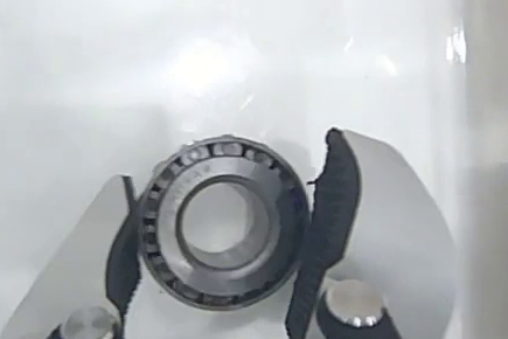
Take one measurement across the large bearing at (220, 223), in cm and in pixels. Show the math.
True span ≈ 3.6 cm
Edges: (199, 305), (243, 139)
Apparent span = sqrt((243 - 199)^2 + (305 - 139)^2) = 172 px
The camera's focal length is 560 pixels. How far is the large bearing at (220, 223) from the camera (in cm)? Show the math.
Distance = focal length * true span / apparent span = 560 * 3.6 / 172 = 11.7 cm
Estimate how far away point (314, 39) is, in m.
0.130
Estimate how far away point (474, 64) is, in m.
0.130
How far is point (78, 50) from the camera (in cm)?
12.7
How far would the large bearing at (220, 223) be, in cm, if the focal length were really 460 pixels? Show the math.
Distance = focal length * true span / apparent span = 460 * 3.6 / 172 = 9.6 cm
